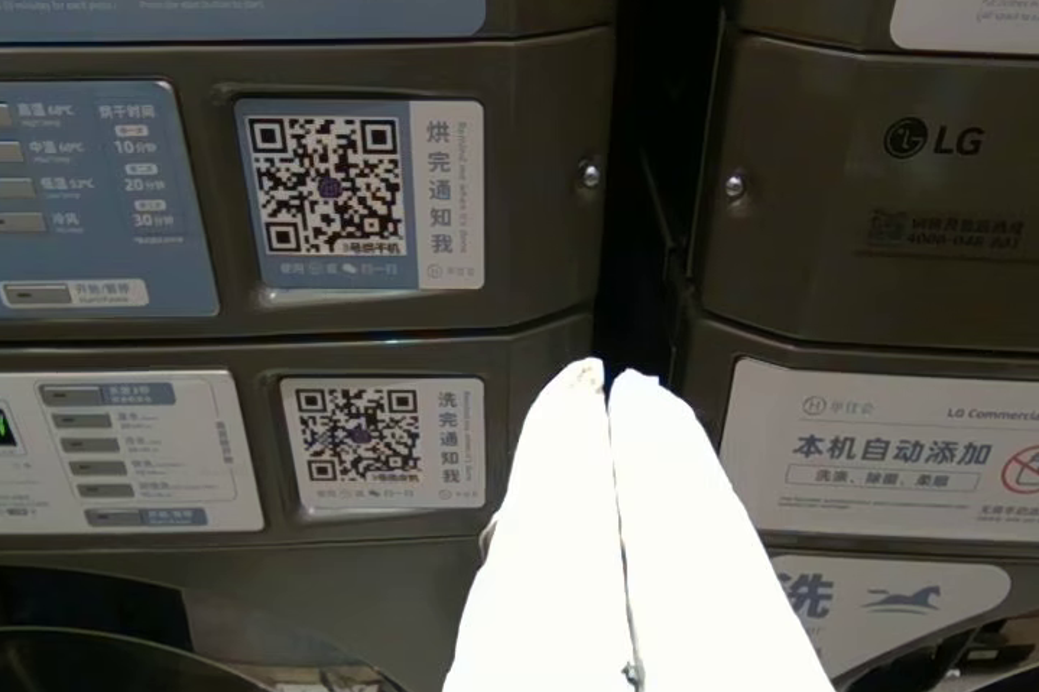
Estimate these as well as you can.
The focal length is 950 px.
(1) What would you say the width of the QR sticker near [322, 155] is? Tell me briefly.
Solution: Probably around 62 mm.
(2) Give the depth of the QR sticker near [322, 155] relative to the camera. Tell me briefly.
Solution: Around 388 mm.
